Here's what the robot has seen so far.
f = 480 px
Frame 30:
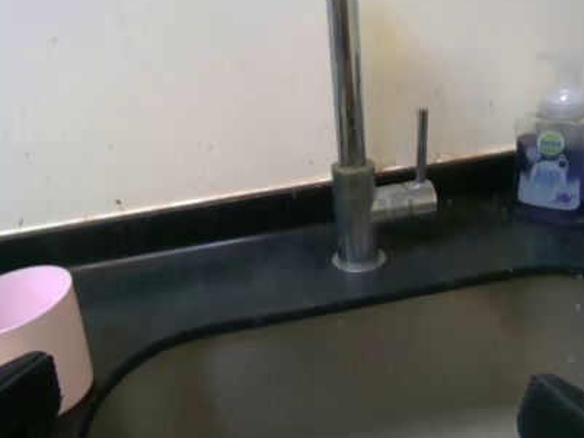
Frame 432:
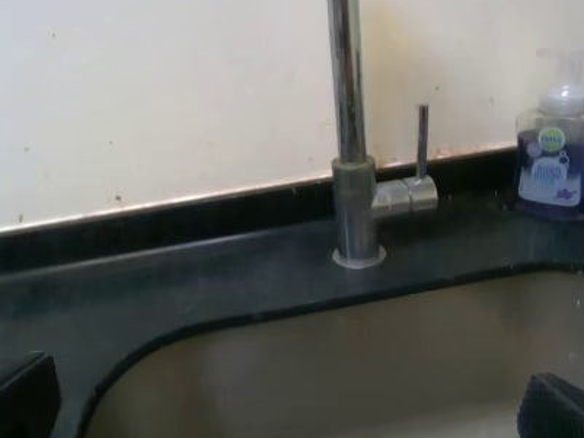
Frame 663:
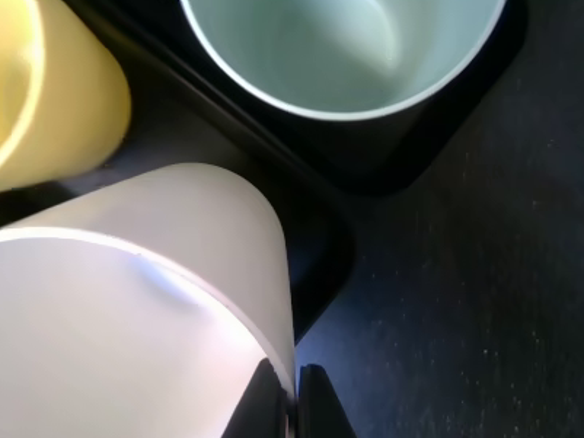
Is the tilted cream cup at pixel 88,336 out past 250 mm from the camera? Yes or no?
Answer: no
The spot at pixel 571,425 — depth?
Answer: 192 mm
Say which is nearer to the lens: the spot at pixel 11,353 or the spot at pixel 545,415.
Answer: the spot at pixel 11,353
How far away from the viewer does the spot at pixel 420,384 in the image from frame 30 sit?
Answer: 451 mm
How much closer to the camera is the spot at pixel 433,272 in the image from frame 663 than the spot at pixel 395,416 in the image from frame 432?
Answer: 273 mm
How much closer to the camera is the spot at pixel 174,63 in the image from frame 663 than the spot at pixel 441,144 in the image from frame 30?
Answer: 342 mm
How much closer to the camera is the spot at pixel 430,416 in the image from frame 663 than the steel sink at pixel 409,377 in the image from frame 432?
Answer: 254 mm
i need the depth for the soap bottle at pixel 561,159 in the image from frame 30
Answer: 462 mm
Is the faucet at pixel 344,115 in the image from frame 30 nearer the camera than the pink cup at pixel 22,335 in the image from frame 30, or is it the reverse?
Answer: the pink cup
